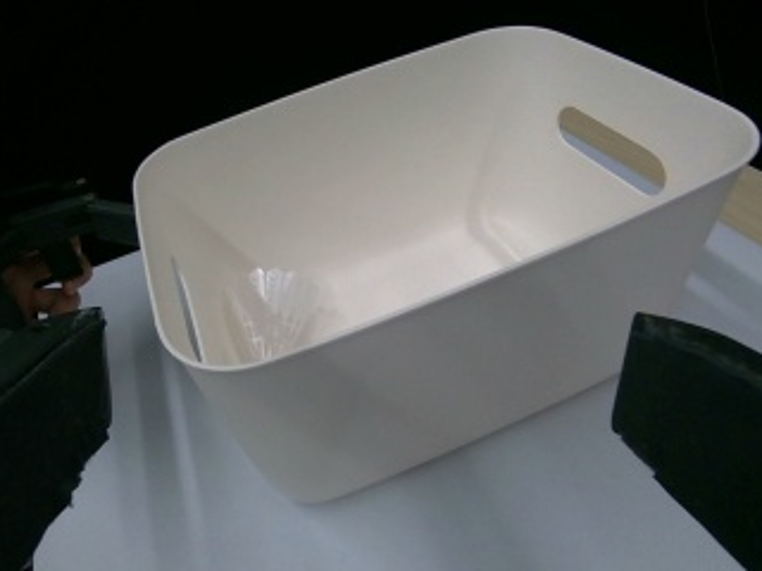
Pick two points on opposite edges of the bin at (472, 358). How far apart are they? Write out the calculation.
True span ≈ 22.7 cm
Edge pixels: (391, 60), (529, 415)
Span in pixels = √((529 - 391)² + (415 - 60)²) = 381 px
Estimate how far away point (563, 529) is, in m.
0.253
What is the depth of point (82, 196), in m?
0.300
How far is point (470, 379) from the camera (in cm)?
23.0
